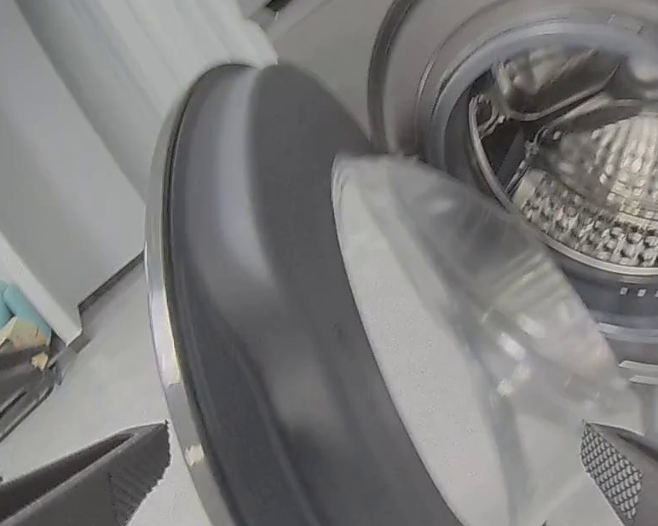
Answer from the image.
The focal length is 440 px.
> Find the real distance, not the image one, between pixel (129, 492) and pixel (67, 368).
2.71 metres.
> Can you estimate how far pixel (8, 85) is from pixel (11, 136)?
0.38 metres.
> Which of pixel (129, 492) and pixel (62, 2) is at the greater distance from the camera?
Pixel (62, 2).
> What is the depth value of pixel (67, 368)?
2.32 metres.
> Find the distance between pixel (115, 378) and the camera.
1.85 metres.
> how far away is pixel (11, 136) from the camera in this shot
2.67 metres.
